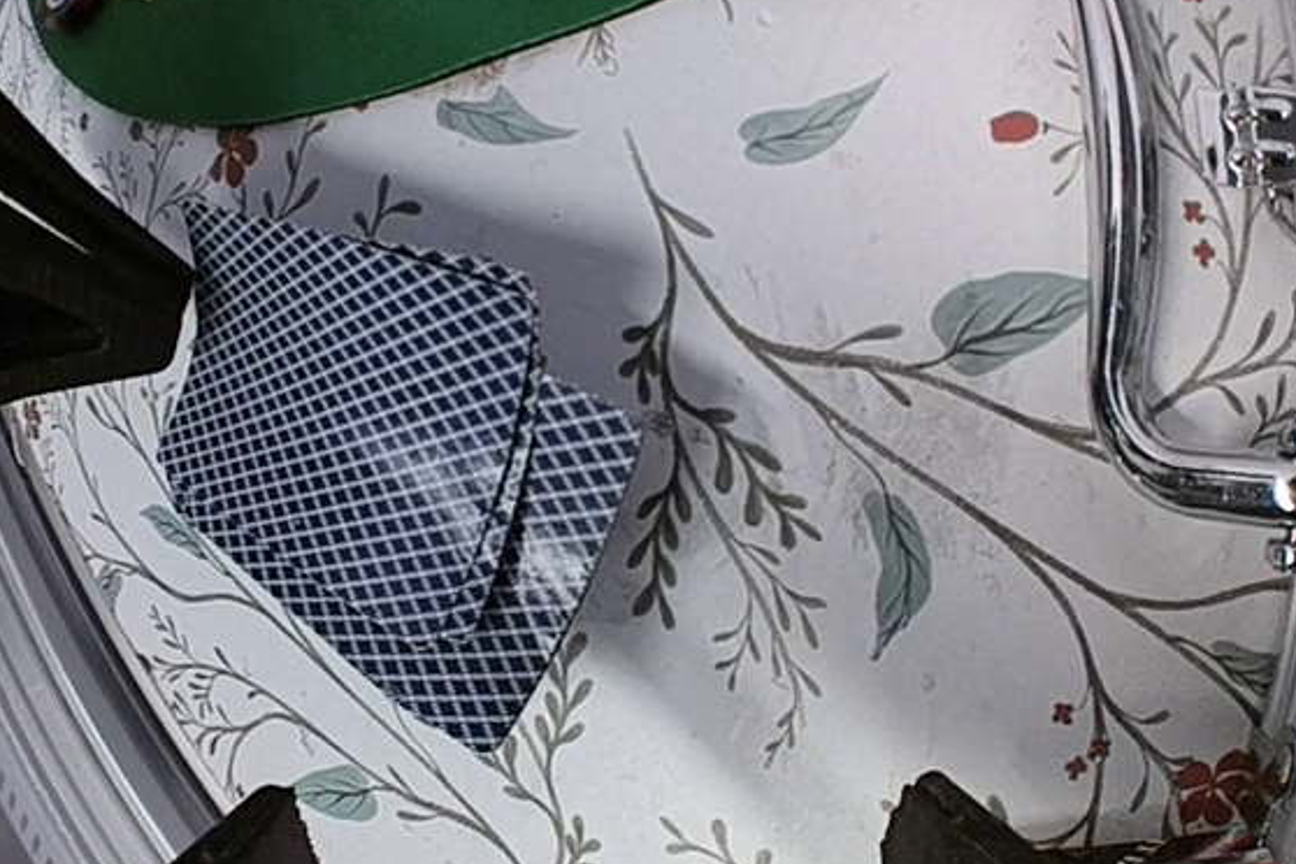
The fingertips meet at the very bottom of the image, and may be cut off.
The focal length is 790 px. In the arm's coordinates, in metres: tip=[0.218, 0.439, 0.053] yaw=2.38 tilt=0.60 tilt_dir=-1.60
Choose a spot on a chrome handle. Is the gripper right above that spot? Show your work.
Chrome handle: pixel (1260, 488)
Spot straight below the gripper: (699, 720)
Gap right in the picture: about 0.084 m
Gap up in the picture: about 0.042 m
Picture right, in the arm's axes = (cos(yaw), sin(yaw)) = (cos(2.38), sin(2.38)) = (-0.724, 0.690)
Picture up, in the arm's axes = (-sin(yaw), cos(yaw)) = (-0.690, -0.724)
Move = gap right * picture right + gap up * picture up = 0.084 * (-0.724, 0.690) + 0.042 * (-0.690, -0.724) = (-0.090, 0.028) m
New position = tip + move = (0.218, 0.439) + (-0.090, 0.028) = (0.128, 0.467) m
Length of the move = sqrt((-0.090)^2 + 0.028^2) = 0.094 m
Lined up (within 0.02 m)? 0.094 >= 0.02, so no
